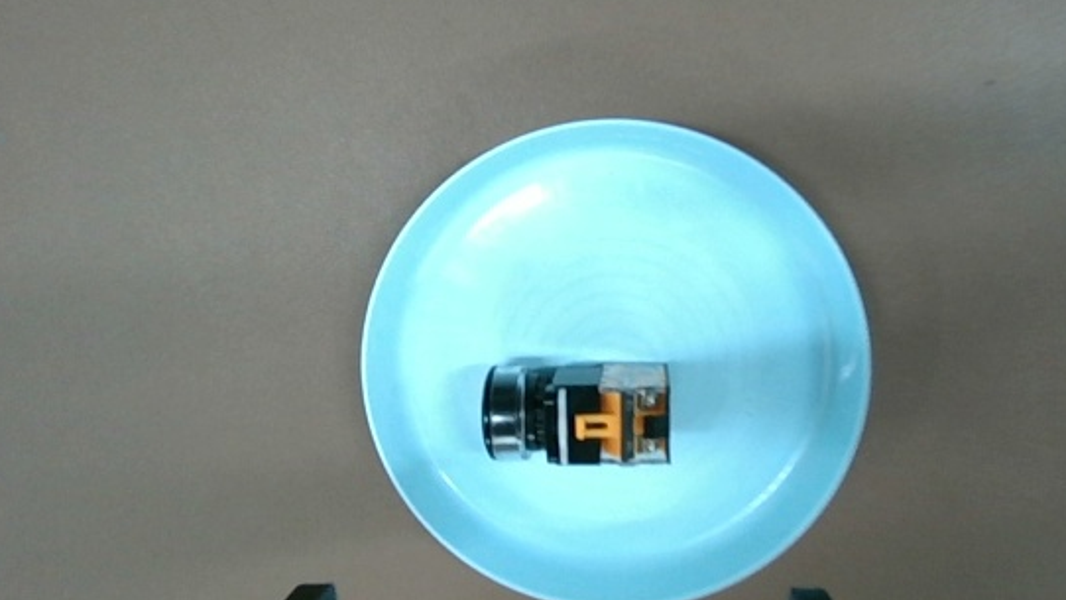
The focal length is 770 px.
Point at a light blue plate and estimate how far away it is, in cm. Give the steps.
Location: (600, 239)
Edge pixels: (362, 364), (868, 364)
Size in pixels = 868 − 362 = 506 px
Real size ≈ 18.5 cm
Distance from the camera = focal length × real size / size in pixels = 770 × 18.5 / 506 = 28.2 cm
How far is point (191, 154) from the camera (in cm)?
28.3
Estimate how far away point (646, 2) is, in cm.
26.7
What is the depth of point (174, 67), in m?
0.276
